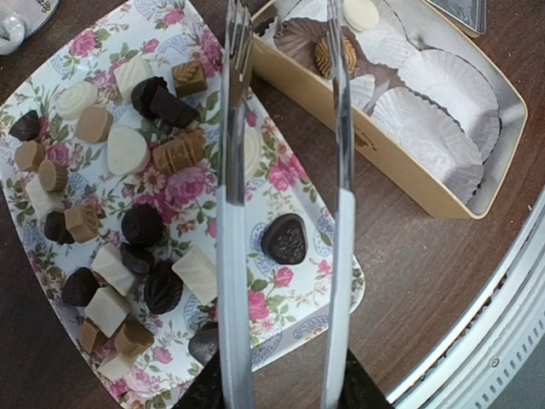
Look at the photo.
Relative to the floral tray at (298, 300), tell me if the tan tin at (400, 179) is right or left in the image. right
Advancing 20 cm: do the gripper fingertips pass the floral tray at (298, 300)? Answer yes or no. yes
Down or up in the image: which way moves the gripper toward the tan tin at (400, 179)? up
